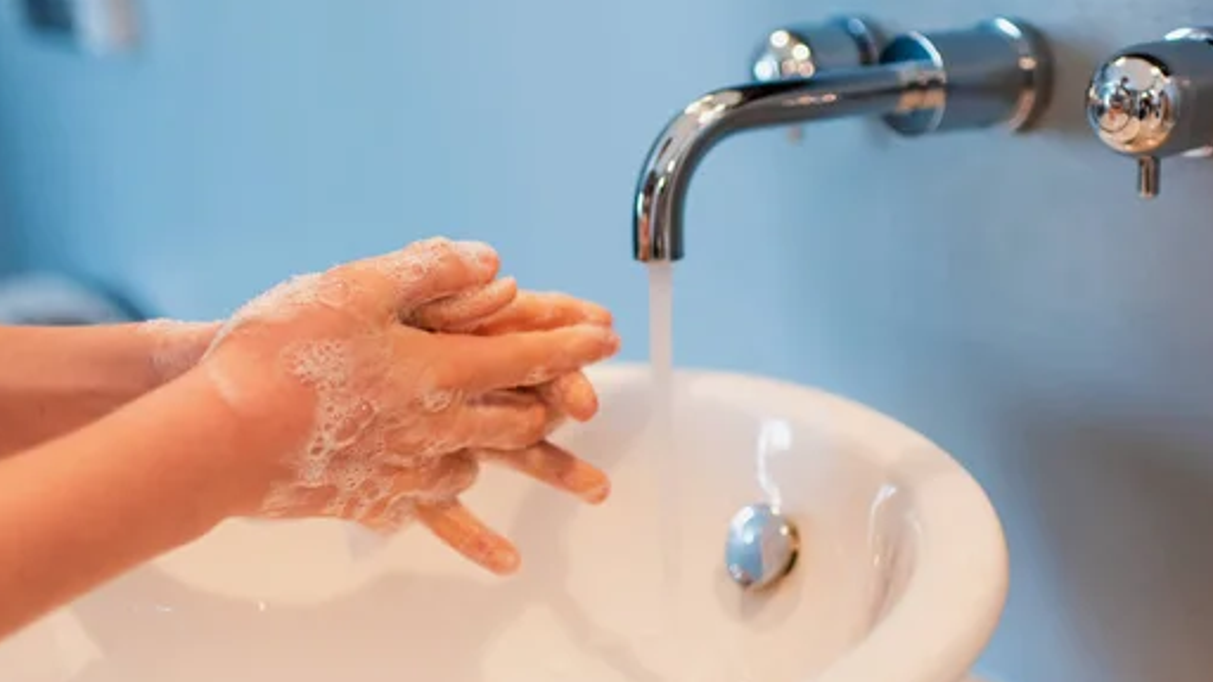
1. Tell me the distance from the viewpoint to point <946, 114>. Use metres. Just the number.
0.885
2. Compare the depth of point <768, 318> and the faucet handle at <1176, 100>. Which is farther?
point <768, 318>
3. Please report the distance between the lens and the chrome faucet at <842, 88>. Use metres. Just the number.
0.851
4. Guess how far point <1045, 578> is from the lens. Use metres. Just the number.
0.933
